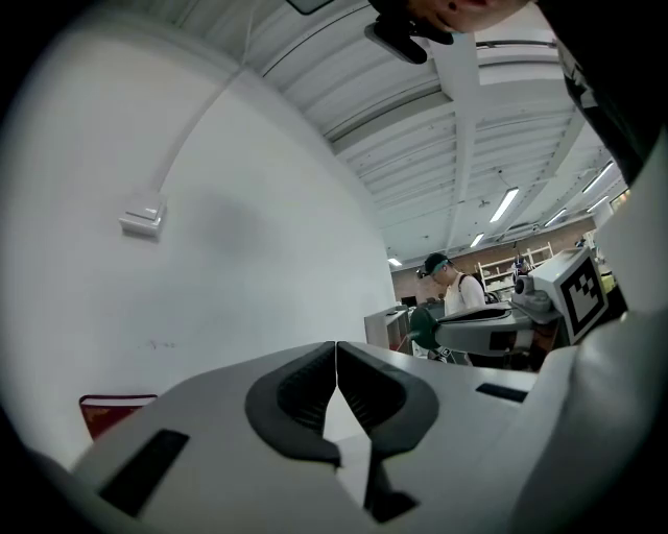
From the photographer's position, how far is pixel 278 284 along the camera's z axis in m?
0.478

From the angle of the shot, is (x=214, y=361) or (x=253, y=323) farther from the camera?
(x=253, y=323)

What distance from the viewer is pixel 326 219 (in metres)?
0.827

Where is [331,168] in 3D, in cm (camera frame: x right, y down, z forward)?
(-2.1, -73.2, 107.7)

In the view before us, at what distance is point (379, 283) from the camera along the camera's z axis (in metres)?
1.357

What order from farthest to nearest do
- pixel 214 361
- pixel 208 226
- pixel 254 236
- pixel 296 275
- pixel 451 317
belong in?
pixel 296 275, pixel 254 236, pixel 208 226, pixel 214 361, pixel 451 317

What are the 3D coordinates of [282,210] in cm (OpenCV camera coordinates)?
(-19.7, -21.1, 56.6)

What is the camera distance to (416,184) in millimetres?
1805

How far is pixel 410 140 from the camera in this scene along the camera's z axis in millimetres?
1222

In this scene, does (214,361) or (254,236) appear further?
(254,236)

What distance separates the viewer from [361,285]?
1015 millimetres

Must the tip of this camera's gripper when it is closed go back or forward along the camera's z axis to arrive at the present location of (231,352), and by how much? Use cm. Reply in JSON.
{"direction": "forward", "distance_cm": 19.6}

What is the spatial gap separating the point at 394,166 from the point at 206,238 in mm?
1893

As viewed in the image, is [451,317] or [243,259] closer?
[451,317]

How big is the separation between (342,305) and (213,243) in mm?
609

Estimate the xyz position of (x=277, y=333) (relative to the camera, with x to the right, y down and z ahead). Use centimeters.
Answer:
(-16.8, 20.0, 42.8)

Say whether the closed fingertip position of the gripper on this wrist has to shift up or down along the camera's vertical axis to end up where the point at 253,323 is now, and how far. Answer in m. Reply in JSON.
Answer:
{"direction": "down", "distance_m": 0.102}

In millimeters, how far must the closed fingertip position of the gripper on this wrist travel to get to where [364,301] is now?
924

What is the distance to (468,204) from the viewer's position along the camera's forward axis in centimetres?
216.9

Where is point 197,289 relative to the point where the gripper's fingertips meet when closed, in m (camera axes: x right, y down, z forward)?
(-0.309, 0.000, 0.172)

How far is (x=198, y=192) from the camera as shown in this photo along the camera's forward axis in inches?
12.24

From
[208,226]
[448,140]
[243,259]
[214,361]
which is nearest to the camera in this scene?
[214,361]

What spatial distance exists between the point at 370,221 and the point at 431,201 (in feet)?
4.616

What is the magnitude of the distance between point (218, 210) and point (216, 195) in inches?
1.81

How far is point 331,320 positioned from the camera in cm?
65.9

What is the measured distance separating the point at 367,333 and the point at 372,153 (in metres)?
1.633

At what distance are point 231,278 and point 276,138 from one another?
69.7 centimetres
